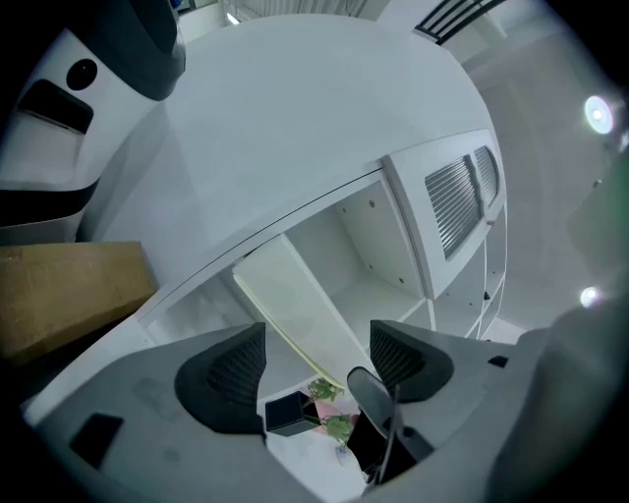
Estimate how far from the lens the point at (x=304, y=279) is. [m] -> 0.136 m
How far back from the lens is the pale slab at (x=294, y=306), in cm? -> 13.7 cm
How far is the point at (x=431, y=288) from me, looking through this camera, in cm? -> 24.6 cm
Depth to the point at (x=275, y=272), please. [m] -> 0.129 m
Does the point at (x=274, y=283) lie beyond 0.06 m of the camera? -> yep
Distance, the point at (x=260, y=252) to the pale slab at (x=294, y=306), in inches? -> 2.3 in
